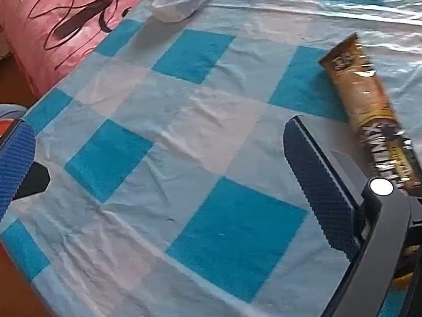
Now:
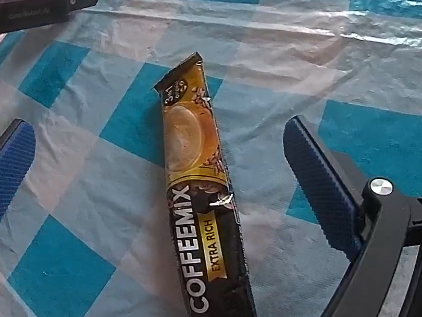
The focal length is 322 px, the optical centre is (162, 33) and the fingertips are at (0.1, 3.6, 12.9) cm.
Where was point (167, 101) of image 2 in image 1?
[338, 67]
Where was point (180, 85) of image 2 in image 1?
[347, 55]
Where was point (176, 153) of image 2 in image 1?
[359, 101]
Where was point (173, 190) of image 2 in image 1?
[363, 128]
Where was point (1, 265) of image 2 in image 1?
[153, 237]
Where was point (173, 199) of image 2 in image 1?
[366, 133]
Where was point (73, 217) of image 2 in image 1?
[250, 174]
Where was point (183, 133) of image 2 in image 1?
[361, 86]
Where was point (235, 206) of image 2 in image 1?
[408, 136]
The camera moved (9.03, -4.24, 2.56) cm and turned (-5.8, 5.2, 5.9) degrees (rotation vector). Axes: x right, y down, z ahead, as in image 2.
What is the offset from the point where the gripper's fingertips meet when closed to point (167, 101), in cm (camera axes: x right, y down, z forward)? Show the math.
In image 1: (338, 67)
Lens distortion: too large to triangulate
Estimated depth ≈ 16.1 cm
Right of the camera = (x - centre x) · depth / focal length = (167 - 162) · 16.1 / 322 = 0.2 cm
Down from the camera = (y - centre y) · depth / focal length = (101 - 33) · 16.1 / 322 = 3.4 cm
From the fingertips = (right, down, depth) - fingertips = (0.2, 3.4, 16.1) - (0.1, 3.6, 12.9) = (0.1, -0.2, 3.2) cm
Between the fingers? no
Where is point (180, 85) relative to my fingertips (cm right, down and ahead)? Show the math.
In image 1: (347, 55)
Lens distortion: too large to triangulate
Estimated depth ≈ 16.2 cm
Right of the camera = (x - centre x) · depth / focal length = (180 - 162) · 16.2 / 322 = 0.9 cm
Down from the camera = (y - centre y) · depth / focal length = (85 - 33) · 16.2 / 322 = 2.6 cm
From the fingertips = (right, down, depth) - fingertips = (0.9, 2.6, 16.2) - (0.1, 3.6, 12.9) = (0.8, -1.0, 3.3) cm
Between the fingers? no
